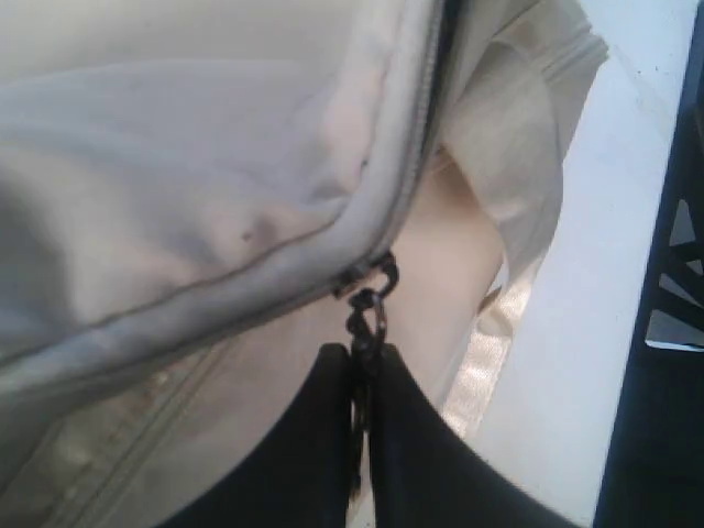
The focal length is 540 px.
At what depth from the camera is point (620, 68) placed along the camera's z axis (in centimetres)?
35.9

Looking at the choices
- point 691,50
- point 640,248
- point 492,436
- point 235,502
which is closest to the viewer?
point 235,502

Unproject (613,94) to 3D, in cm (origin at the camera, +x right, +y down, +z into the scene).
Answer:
(16.8, -9.3, 34.9)

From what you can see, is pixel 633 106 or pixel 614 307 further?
pixel 633 106

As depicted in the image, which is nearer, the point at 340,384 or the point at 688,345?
the point at 340,384

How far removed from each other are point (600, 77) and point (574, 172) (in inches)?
3.09

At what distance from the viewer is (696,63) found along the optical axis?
363 mm

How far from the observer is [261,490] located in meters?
0.066

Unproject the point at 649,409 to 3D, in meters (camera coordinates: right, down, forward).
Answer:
(0.231, 0.132, 0.423)

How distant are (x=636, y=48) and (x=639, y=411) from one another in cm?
27.0

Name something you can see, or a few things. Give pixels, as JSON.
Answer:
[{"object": "grey zipper", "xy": [416, 146]}]

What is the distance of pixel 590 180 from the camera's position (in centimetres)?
31.9

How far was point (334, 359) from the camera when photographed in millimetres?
106

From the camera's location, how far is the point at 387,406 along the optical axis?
0.089 m

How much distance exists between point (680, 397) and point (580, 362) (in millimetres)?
212

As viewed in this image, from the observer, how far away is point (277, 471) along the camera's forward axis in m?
0.071

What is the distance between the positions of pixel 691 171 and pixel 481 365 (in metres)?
0.206

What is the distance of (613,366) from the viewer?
10.86 inches
